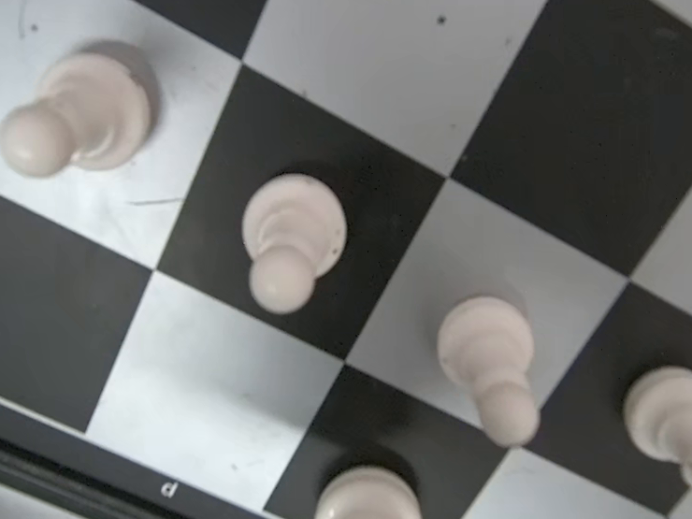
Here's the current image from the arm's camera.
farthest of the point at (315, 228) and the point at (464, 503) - The point at (464, 503).
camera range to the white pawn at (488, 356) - 9.9 centimetres.
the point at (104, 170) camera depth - 9.5 centimetres.
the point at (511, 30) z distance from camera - 9.1 centimetres.
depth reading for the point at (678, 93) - 9.4 centimetres.
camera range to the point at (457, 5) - 9.0 centimetres.
